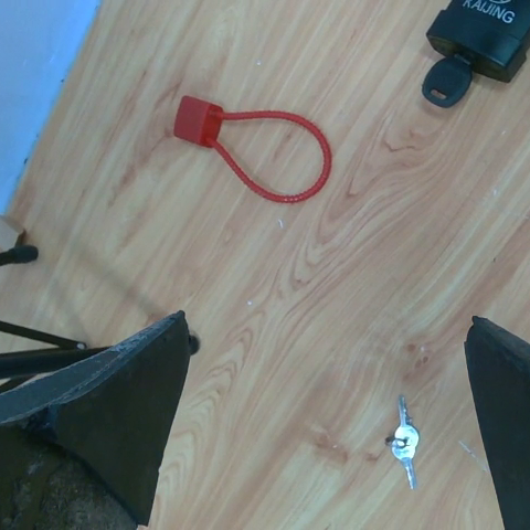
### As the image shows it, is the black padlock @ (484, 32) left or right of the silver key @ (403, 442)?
right

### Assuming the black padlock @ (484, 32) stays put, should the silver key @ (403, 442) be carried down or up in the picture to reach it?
up

